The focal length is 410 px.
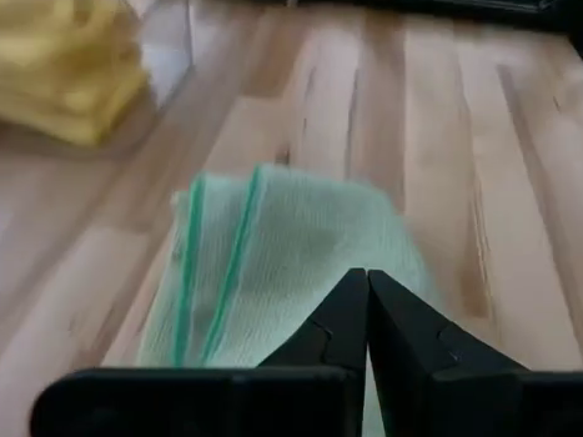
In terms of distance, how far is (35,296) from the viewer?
21.2cm

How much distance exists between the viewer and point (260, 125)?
30.6 cm

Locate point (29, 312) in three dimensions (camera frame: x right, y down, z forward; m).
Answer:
(-0.124, 0.045, 0.207)

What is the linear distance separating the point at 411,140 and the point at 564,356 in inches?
6.89

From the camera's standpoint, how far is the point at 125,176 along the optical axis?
0.269 meters

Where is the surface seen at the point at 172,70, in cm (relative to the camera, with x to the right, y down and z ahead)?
(-10.0, -12.6, 35.6)

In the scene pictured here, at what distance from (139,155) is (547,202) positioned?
0.904ft

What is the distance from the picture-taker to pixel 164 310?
8.07 inches

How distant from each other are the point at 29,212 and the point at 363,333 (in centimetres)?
24.4

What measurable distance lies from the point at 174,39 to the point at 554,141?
1.145ft

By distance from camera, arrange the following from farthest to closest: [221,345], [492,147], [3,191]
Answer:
[492,147] > [3,191] > [221,345]

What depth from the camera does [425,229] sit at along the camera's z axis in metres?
0.239

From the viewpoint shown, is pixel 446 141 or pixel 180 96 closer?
pixel 446 141

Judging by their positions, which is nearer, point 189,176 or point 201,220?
point 201,220

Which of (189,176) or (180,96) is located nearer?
(189,176)

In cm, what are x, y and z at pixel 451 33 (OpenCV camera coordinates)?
(17.3, -20.2, 42.1)

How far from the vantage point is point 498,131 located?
303 millimetres

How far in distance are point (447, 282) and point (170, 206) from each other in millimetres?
168

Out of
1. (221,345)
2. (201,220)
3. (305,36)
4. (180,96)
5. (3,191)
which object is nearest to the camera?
(221,345)

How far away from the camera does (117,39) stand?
11.35 inches

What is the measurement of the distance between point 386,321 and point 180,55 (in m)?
0.359

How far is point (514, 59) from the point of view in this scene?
0.385 meters

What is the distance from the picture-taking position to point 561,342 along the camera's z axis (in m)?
0.189
